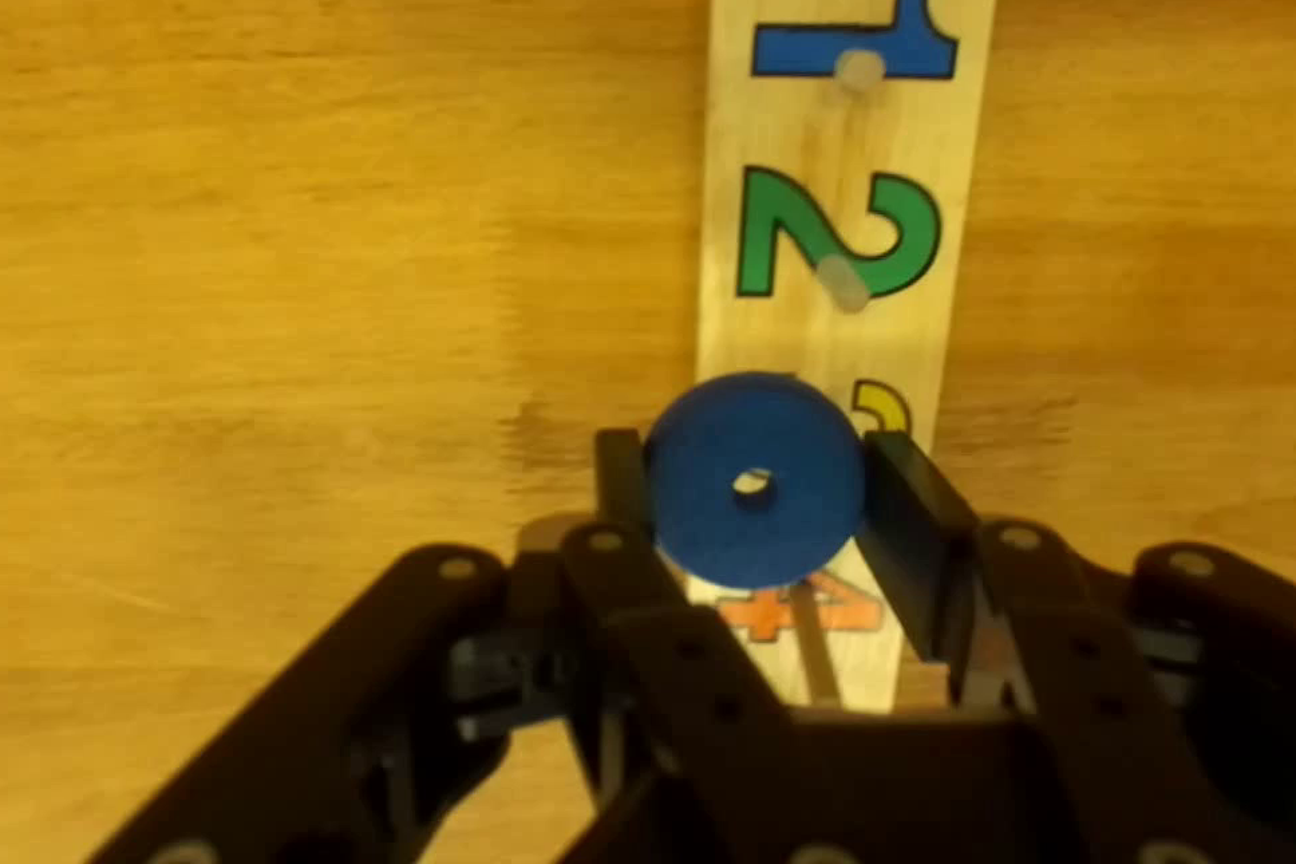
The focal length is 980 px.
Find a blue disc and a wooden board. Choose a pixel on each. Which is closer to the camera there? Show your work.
Blue disc: pixel (714, 477), depth ≈ 16.9 cm
Wooden board: pixel (801, 335), depth ≈ 22.6 cm
Compare the depths: 16.9 < 22.6
Answer: blue disc
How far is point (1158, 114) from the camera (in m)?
0.20
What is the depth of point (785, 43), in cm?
20.2
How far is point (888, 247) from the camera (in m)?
0.22
